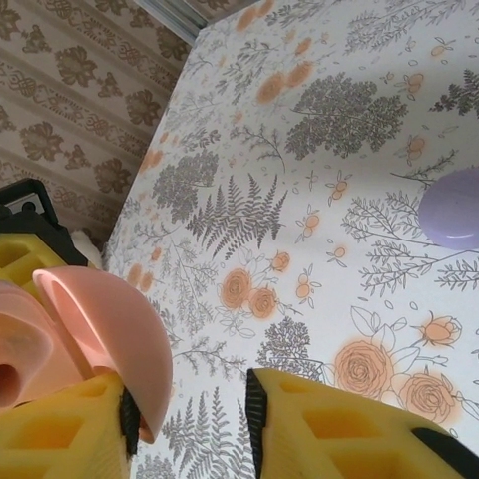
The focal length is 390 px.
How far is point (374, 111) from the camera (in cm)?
32.0
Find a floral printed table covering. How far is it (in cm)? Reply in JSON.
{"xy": [267, 234], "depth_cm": 37.0}
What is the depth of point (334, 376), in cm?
26.8
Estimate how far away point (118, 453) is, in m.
0.071
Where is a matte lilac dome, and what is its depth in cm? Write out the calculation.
Pixel: (462, 207)
Edge pixels: (462, 170), (462, 249)
Apparent size = 249 - 170 = 79 px
True size ≈ 4.8 cm
Distance from the camera = focal length * true size / apparent size = 390 * 4.8 / 79 = 23.7 cm
